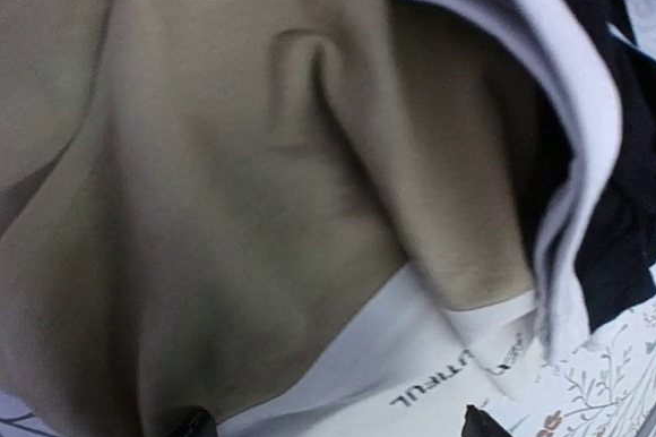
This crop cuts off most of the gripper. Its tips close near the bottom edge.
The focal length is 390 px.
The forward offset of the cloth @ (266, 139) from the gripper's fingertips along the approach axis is 35 millimetres.
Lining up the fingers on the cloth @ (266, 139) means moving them 19 millimetres to the left and 68 millimetres up.
